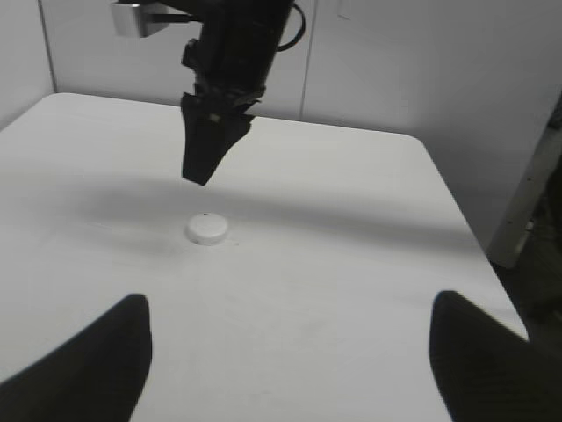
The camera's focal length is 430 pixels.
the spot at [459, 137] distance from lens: 658 millimeters.
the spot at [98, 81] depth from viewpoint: 653 millimeters.
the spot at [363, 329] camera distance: 351 millimeters.
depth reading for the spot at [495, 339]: 83 millimeters.
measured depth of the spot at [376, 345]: 339 millimeters.
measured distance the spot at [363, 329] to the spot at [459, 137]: 418 millimeters.
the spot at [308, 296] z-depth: 371 millimeters.
